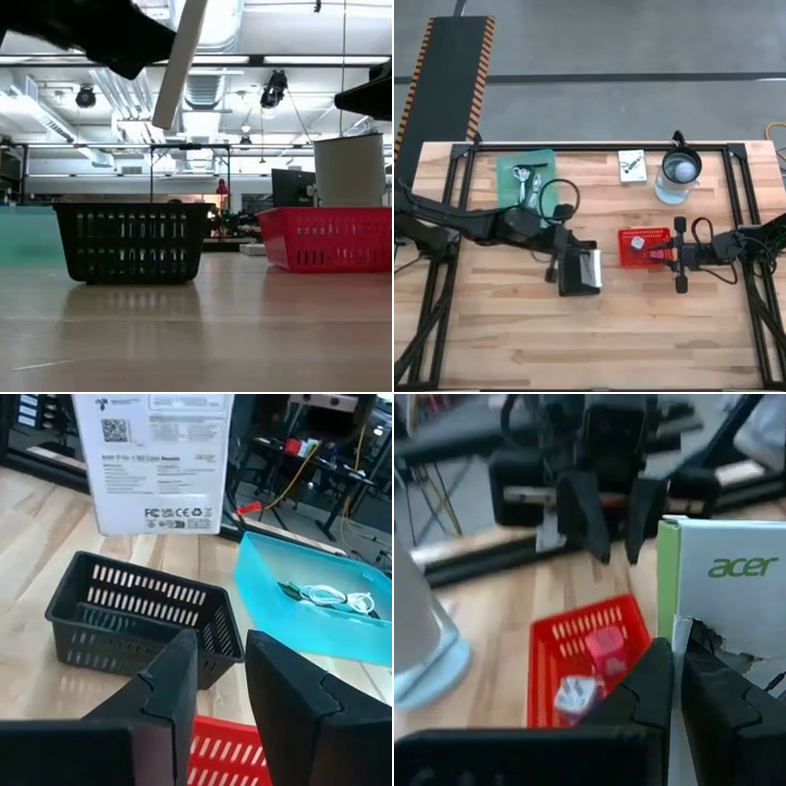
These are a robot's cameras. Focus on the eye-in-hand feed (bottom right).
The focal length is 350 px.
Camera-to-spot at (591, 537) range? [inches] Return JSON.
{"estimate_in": 9.8}
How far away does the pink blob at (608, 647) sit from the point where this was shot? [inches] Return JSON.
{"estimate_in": 13.5}
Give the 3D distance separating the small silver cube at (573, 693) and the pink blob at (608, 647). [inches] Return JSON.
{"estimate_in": 2.3}
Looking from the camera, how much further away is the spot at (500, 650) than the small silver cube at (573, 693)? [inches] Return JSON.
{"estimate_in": 5.4}
